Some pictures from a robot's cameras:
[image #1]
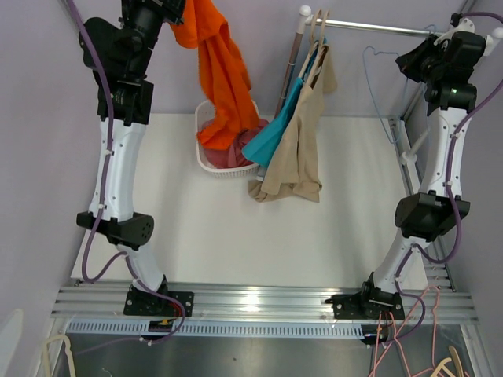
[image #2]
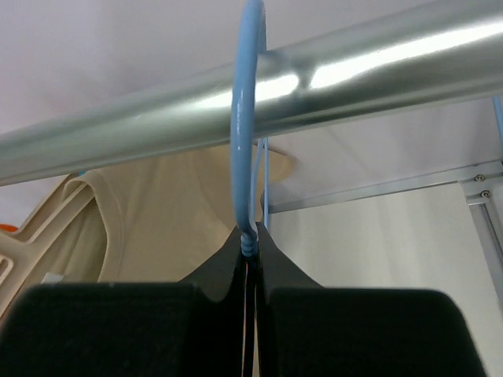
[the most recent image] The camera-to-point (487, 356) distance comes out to 39.7 cm.
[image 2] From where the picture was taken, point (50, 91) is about 38.2 cm away.
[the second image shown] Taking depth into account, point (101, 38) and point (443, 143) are 47.5 cm apart.
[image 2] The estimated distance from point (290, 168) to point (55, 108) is 34.8 cm.
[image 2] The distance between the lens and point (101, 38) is 31.4 cm.
